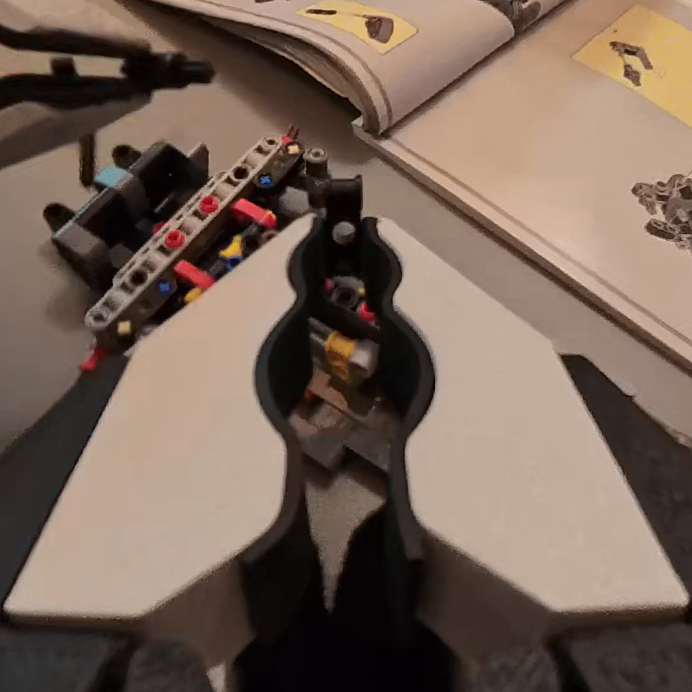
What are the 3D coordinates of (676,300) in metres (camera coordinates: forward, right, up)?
(0.228, 0.111, 0.017)

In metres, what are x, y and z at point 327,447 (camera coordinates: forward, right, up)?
(0.192, -0.005, -0.027)

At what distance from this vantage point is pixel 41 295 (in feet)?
0.73

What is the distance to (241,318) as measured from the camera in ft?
0.34

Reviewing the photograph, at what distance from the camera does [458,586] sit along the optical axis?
0.229 feet

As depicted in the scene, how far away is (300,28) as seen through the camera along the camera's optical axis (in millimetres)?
251

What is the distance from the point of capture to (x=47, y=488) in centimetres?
7.8

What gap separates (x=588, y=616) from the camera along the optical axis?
65 millimetres

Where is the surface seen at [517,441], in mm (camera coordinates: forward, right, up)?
(83, 21, -11)

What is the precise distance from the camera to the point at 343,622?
7.01 inches

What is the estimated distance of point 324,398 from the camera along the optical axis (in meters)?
0.20

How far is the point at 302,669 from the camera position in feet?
0.56

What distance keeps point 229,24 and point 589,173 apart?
0.16 meters
